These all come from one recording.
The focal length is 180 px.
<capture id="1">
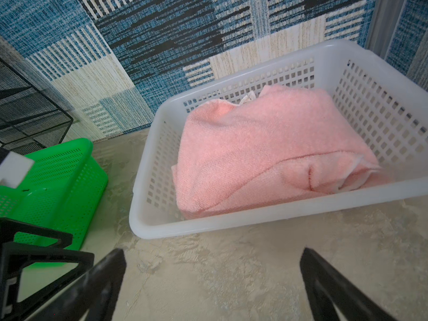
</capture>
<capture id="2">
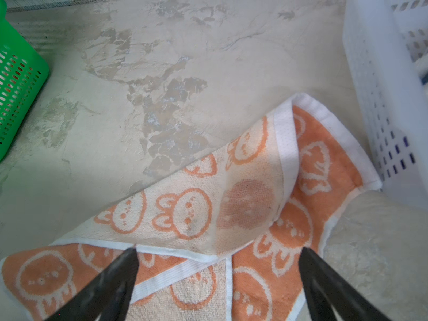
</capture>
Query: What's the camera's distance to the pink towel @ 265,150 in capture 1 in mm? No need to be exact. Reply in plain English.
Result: Around 217 mm.
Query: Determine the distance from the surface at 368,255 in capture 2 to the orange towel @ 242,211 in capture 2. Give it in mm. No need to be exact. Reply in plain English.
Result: approx 117 mm
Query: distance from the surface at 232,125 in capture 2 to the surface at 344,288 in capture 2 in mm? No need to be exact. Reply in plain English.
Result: Roughly 183 mm.
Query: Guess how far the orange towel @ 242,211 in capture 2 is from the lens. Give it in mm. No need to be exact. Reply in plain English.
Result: The camera is 192 mm from the orange towel @ 242,211 in capture 2.
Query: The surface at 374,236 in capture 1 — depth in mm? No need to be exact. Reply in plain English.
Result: It's roughly 222 mm from the lens.
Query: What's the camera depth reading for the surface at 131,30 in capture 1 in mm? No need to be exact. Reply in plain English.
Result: It's 390 mm away.
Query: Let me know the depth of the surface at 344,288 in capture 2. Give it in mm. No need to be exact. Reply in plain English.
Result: 66 mm from the camera.
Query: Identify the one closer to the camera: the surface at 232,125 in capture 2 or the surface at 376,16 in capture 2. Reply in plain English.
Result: Going with the surface at 376,16 in capture 2.
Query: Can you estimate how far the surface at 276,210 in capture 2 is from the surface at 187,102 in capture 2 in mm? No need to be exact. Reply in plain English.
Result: I get 174 mm.
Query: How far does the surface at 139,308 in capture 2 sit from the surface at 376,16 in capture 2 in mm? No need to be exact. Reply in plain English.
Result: The distance is about 301 mm.
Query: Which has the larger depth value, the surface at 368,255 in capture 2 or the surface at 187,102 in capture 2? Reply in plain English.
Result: The surface at 187,102 in capture 2 is more distant.
